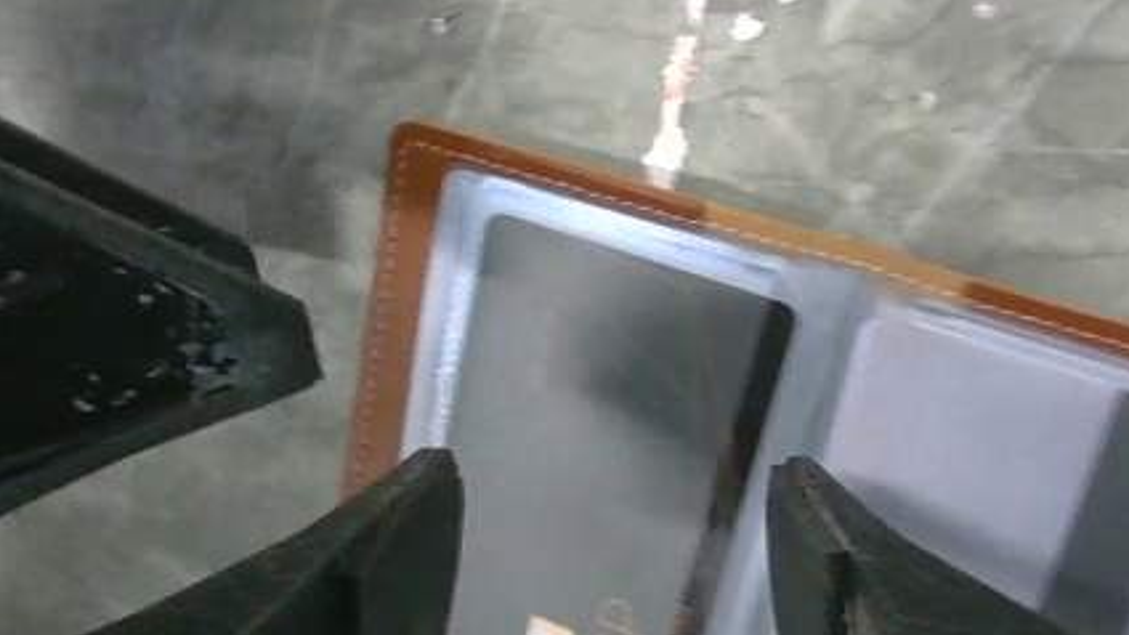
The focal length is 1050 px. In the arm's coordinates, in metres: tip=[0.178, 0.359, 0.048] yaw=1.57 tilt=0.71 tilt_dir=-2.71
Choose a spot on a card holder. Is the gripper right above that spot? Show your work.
Card holder: pixel (617, 344)
Going straight down, the gripper lands at: (683, 421)
Gap right in the picture ≈ -0.012 m
Gap up in the picture ≈ 0.012 m
Picture right, in the arm's axes = (cos(yaw), sin(yaw)) = (cos(1.57), sin(1.57)) = (0.001, 1.000)
Picture up, in the arm's axes = (-sin(yaw), cos(yaw)) = (-1.000, 0.001)
Move = gap right * picture right + gap up * picture up = -0.012 * (0.001, 1.000) + 0.012 * (-1.000, 0.001) = (-0.012, -0.012) m
Goal = tip + move = (0.178, 0.359) + (-0.012, -0.012) = (0.166, 0.347) m
Length of the move = sqrt((-0.012)^2 + (-0.012)^2) = 0.017 m
Lined up (within 0.02 m)? 0.017 < 0.02, so yes
